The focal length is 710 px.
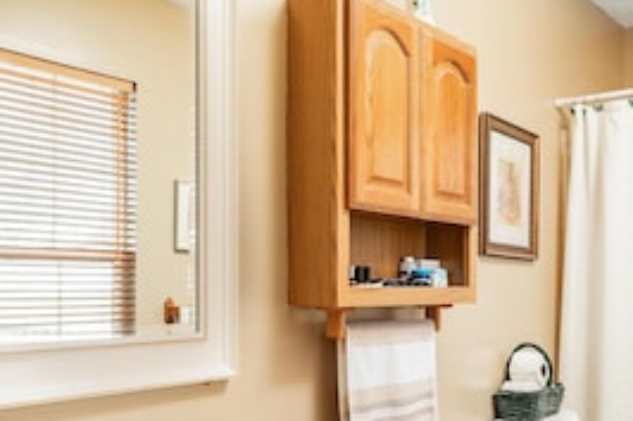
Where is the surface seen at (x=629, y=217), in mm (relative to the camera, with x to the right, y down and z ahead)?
(1158, 32, 2605)

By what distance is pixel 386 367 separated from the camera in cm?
169

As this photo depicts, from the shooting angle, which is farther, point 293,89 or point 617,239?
point 617,239

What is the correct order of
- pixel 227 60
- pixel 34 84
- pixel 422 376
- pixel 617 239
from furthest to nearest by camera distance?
1. pixel 617 239
2. pixel 422 376
3. pixel 227 60
4. pixel 34 84

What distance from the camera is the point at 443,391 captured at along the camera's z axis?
202 cm

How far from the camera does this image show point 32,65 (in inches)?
46.6

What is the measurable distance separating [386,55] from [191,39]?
45 centimetres

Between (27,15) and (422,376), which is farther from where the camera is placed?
(422,376)

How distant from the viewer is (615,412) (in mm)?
2514

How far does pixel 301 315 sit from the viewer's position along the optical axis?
5.27 feet

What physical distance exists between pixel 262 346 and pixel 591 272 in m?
1.63

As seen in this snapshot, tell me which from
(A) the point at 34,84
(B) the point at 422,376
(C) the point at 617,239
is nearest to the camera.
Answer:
(A) the point at 34,84

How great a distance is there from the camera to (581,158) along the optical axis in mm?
2710

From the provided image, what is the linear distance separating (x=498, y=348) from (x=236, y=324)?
3.91ft

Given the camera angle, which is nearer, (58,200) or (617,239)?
(58,200)

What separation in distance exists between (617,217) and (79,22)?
206cm

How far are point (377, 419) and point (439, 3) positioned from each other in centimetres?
122

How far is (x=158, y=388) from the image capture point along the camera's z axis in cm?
131

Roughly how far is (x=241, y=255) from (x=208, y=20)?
0.47m

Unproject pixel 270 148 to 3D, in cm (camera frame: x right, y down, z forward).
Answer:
(-10, -13, 157)

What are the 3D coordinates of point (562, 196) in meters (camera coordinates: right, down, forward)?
(0.97, -0.05, 2.79)

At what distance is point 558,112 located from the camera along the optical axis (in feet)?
9.04

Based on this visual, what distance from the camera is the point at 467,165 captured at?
6.07ft
